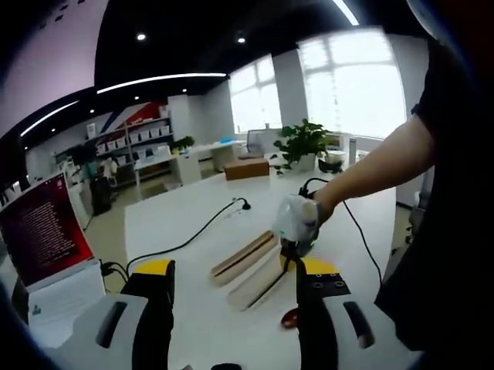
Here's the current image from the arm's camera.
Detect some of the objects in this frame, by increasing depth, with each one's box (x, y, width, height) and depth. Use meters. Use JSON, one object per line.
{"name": "red oval object", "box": [281, 308, 17, 21], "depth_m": 0.225}
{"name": "green potted plant", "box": [273, 119, 66, 52], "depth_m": 1.043}
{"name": "brown cardboard box", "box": [224, 159, 45, 21], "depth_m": 1.087}
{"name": "office chair", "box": [239, 129, 42, 31], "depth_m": 3.105}
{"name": "green potted plant", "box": [171, 136, 24, 16], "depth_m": 3.259}
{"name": "white storage bin", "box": [107, 140, 10, 11], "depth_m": 3.918}
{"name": "white storage bin", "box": [117, 156, 10, 10], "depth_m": 4.176}
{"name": "white storage bin", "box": [130, 133, 10, 10], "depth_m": 4.226}
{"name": "white storage bin", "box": [140, 130, 10, 11], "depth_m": 4.374}
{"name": "white storage bin", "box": [151, 128, 10, 10], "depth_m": 4.535}

